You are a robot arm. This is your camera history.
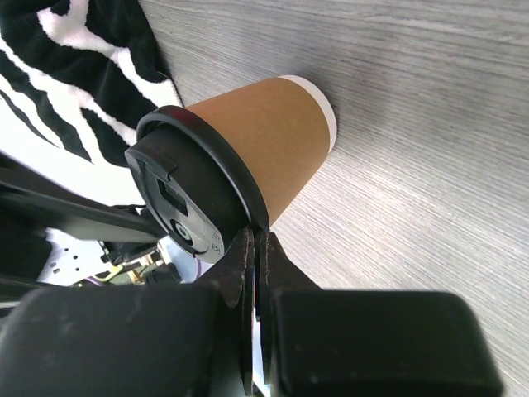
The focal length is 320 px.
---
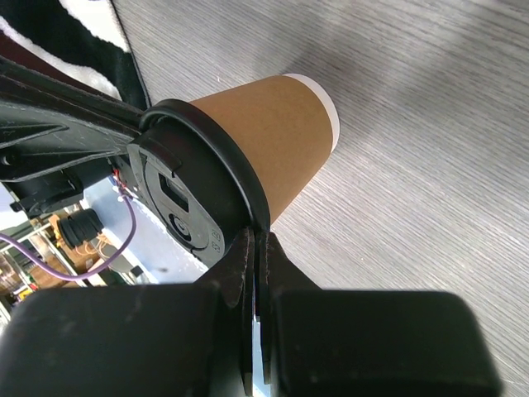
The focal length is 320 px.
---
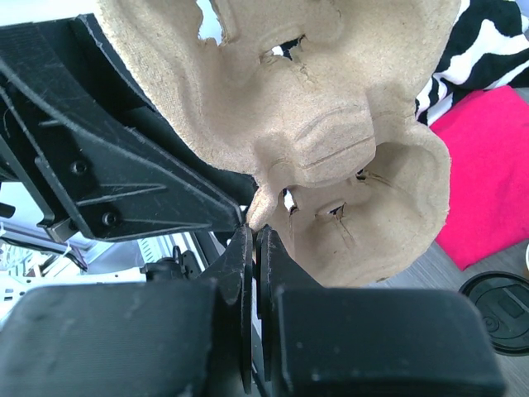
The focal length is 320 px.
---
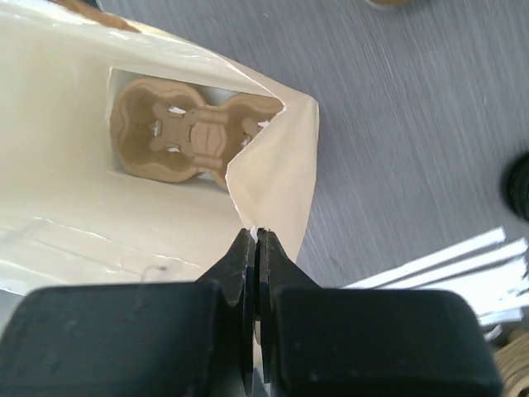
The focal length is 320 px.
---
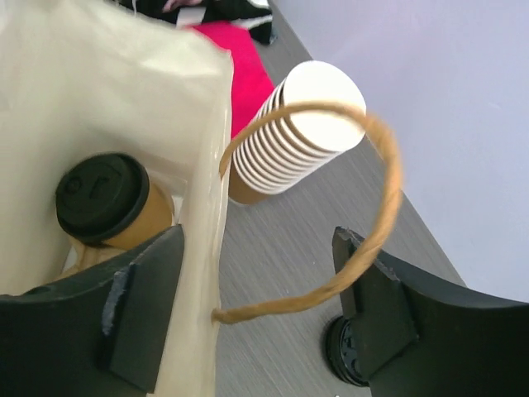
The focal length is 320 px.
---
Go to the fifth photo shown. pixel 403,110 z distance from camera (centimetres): 56.2
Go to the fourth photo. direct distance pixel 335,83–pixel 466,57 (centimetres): 14.8
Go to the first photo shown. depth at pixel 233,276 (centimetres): 8.8
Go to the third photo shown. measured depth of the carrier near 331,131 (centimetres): 12.1
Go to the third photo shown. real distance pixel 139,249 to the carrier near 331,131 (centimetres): 71.8
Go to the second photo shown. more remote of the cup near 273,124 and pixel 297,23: pixel 297,23
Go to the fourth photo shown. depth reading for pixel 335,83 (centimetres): 37.0
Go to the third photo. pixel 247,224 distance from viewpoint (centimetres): 14.3
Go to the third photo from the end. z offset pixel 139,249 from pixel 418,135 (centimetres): 61.4
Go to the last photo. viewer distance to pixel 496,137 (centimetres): 47.3
